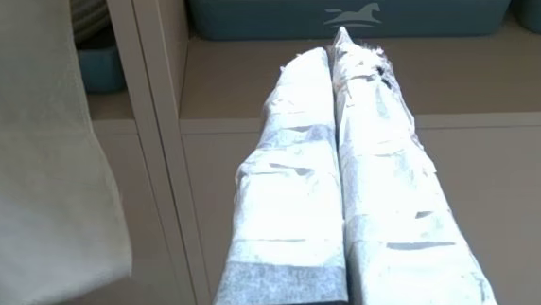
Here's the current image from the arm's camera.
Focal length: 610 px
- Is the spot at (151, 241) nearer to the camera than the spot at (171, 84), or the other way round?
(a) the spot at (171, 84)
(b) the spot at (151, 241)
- a
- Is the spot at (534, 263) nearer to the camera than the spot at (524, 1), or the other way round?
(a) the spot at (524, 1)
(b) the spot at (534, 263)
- a
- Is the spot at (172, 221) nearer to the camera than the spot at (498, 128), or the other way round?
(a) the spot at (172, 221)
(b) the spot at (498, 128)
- b
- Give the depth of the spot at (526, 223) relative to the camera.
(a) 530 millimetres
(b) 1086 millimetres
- a
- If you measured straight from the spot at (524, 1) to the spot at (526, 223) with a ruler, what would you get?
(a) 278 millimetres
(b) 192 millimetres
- b
